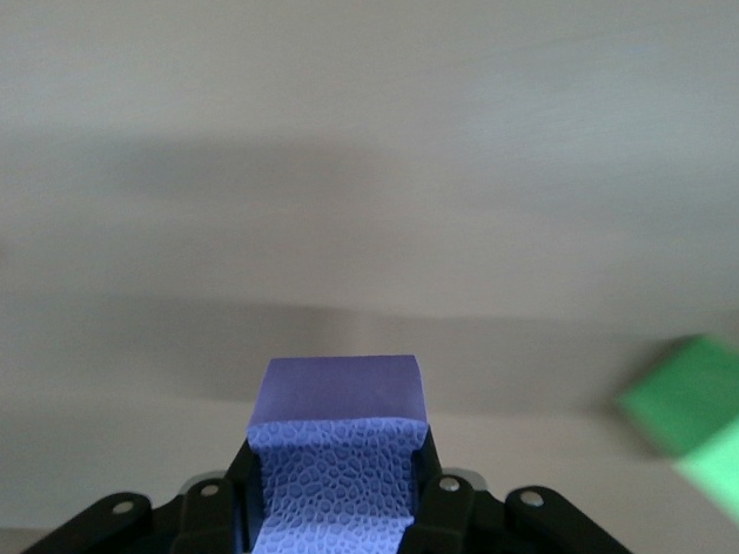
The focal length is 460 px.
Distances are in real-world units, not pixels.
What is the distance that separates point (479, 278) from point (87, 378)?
0.244 m

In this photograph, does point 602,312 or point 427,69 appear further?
point 602,312

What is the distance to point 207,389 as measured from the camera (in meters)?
0.278

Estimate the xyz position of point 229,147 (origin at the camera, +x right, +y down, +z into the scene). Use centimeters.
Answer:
(-7.5, -6.9, 24.2)

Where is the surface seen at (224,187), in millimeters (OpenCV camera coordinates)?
(-79, -49, 248)

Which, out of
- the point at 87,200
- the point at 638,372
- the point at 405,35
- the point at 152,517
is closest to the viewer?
the point at 152,517

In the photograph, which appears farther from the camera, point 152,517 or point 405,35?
point 405,35

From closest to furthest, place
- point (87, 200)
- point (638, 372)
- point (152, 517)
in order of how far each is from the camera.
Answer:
point (152, 517) → point (87, 200) → point (638, 372)

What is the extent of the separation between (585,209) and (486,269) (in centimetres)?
6.2

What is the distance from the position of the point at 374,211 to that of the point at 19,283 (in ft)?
0.693

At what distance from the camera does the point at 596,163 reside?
0.240 metres

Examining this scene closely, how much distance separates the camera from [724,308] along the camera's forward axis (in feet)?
0.853

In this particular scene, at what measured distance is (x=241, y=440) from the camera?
0.942ft

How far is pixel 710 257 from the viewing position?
252mm

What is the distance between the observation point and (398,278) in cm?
26.0

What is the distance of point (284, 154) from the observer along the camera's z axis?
24.2 centimetres

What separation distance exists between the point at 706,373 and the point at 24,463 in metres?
0.419

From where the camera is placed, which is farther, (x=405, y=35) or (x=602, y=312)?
(x=602, y=312)

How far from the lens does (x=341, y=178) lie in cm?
24.5

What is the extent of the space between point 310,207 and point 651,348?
217 millimetres

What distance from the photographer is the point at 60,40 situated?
0.229 metres

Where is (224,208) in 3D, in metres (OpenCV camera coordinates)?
(-0.080, -0.038, 0.251)

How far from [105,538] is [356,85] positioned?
0.694ft
